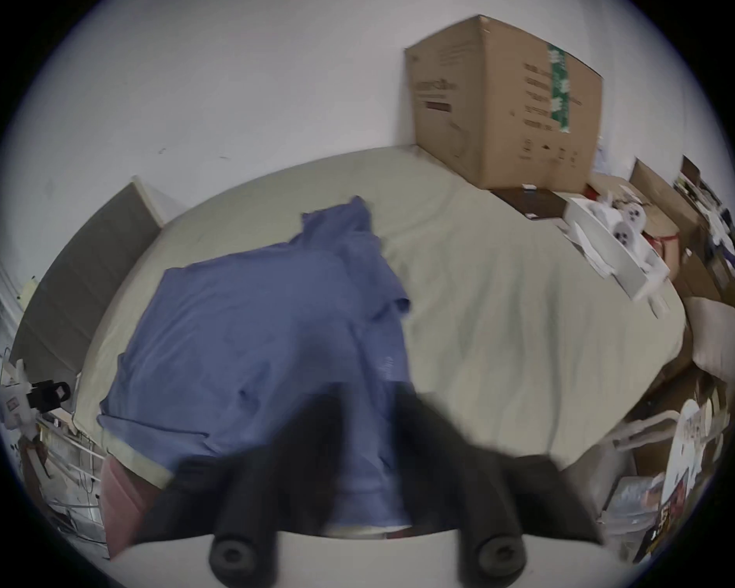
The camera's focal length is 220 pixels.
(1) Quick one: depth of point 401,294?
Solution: 27.6 cm.
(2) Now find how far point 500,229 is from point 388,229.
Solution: 23.1 cm.
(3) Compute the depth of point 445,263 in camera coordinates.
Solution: 34.0 cm.
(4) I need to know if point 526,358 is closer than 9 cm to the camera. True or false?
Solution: False.
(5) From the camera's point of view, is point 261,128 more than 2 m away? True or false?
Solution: False.
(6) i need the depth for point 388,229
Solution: 41.6 cm.
